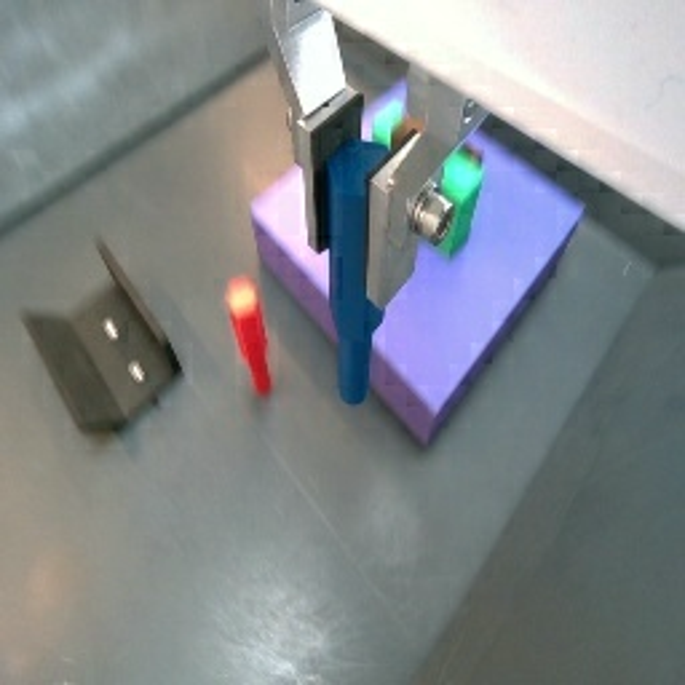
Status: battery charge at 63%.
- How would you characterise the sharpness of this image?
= Somewhat blurry overall.
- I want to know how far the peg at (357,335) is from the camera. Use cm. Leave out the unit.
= 17.1
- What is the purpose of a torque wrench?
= A torque wrench is used to tighten a fastener to a specified torque.
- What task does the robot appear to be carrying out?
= Picking up or placing a peg.
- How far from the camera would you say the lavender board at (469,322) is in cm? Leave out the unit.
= 35.0
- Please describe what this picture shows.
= A metal gripper holds a blue object above a grey surface, on which there are a purple block with green pieces on top, a red object and a dark angled bracket.
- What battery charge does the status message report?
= The reported battery charge is 63%.
